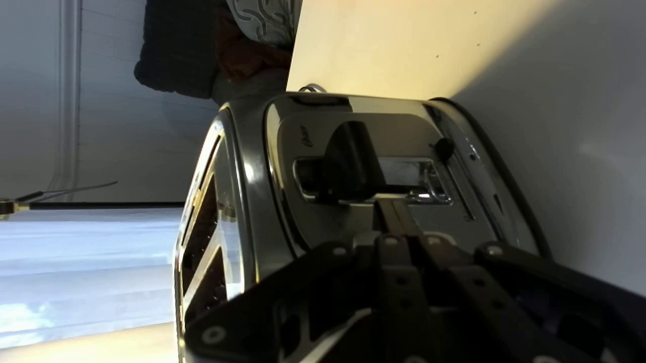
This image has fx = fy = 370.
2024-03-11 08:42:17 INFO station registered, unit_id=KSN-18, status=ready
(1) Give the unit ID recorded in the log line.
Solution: The unit ID recorded is KSN-18.
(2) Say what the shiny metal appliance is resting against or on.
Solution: A white surface.
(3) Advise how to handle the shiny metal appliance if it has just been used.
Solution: Let it cool before touching it.
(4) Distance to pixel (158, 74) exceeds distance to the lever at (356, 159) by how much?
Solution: The additional distance from the camera to pixel (158, 74), beyond the lever at (356, 159), is 140 centimeters.
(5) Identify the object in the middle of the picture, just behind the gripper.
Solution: It is a shiny metal toaster seen from an angle, turned sideways in the picture.
